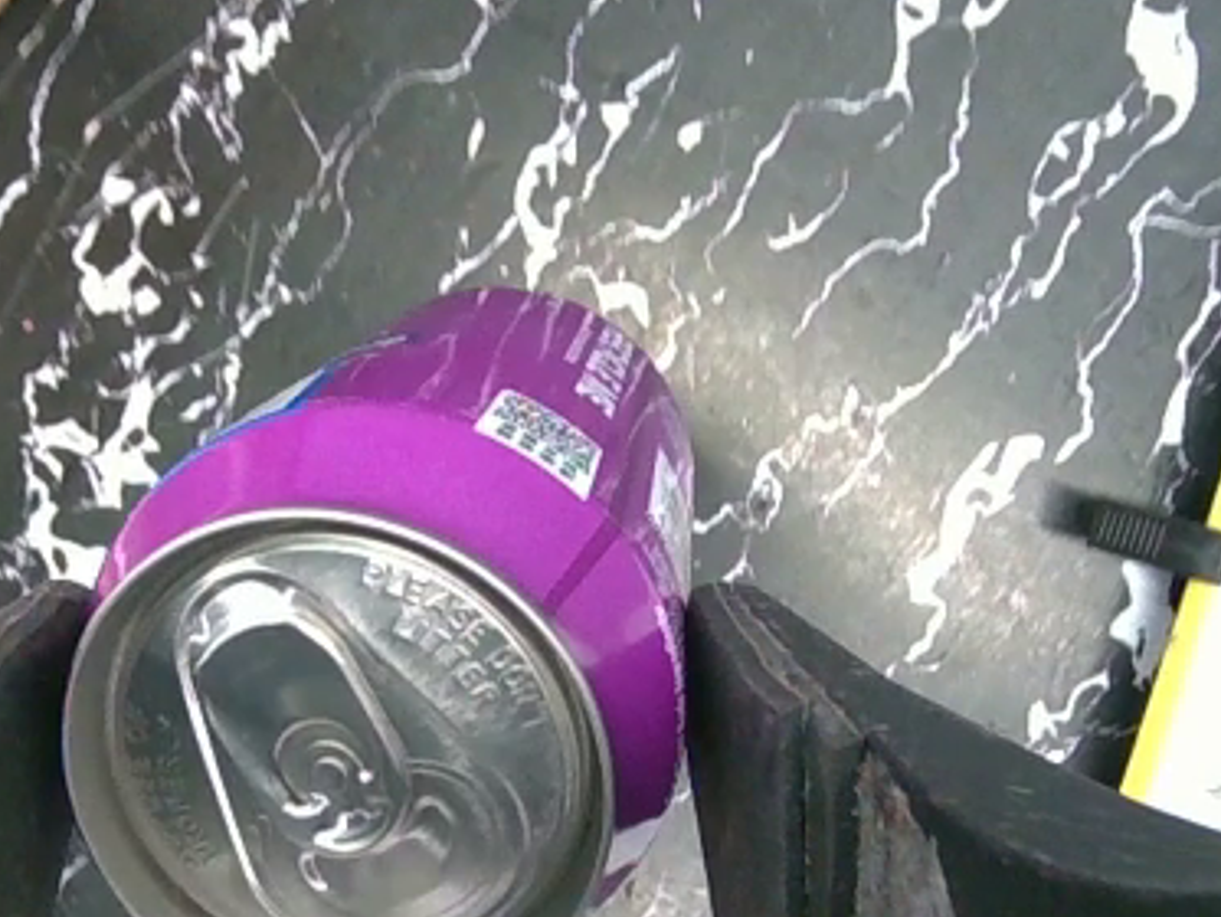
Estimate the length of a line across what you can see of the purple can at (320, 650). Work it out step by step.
Real size ≈ 5.9 cm
Edges: (82, 642), (681, 664)
Apparent size = √((681 − 82)² + (664 − 642)²) = 599 px
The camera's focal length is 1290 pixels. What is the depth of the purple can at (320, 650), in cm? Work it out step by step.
Depth = focal length × real size ÷ apparent size = 1290 × 5.9 ÷ 599 = 12.7 cm
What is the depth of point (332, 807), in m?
0.126
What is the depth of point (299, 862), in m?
0.127
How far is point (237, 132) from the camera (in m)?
0.375
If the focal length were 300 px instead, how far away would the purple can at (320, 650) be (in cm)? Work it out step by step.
Depth = focal length × real size ÷ apparent size = 300 × 5.9 ÷ 599 = 3.0 cm
